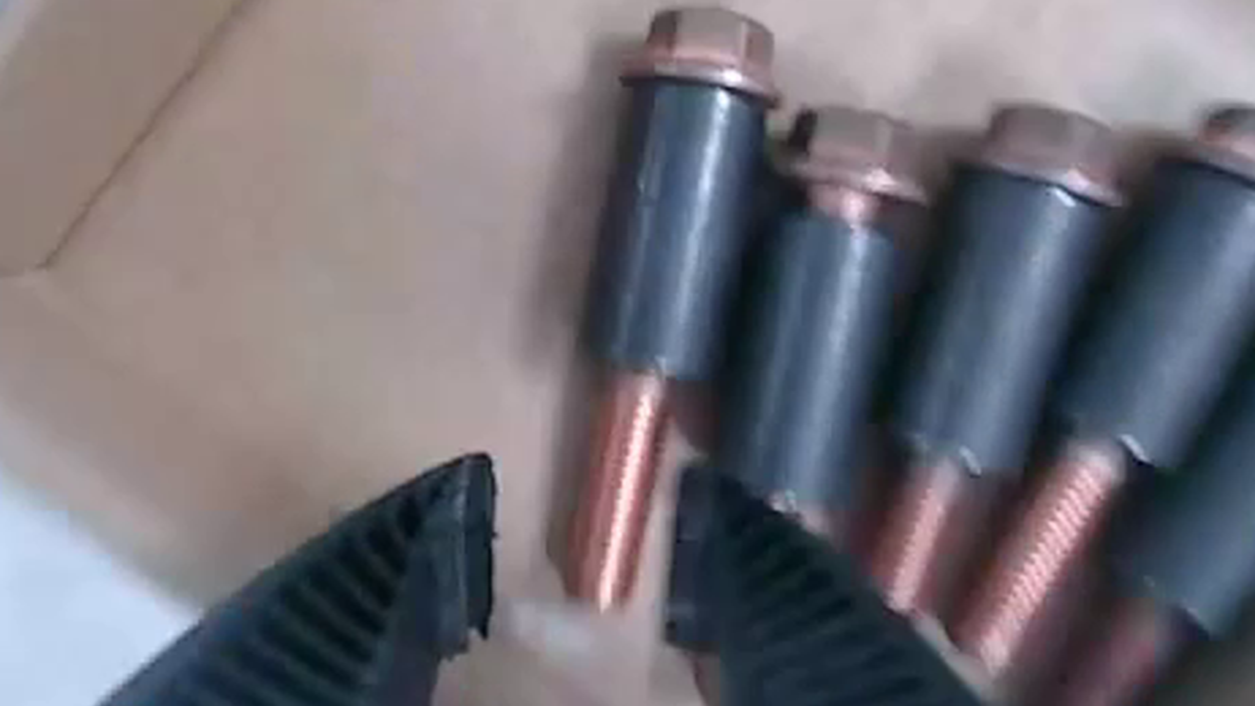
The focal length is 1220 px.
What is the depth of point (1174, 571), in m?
0.149
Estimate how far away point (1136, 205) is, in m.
0.167
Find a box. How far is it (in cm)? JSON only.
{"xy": [224, 232], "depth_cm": 17.2}
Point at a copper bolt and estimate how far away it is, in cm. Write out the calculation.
Pixel: (1063, 522)
Endpoints: (979, 660), (1105, 444)
Size in the image = sqrt((1105 - 979)**2 + (660 - 444)**2) = 250 px
Real size ~ 3.2 cm
Depth = focal length * real size / size in the image = 1220 * 3.2 / 250 = 15.6 cm
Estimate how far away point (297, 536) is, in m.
0.156
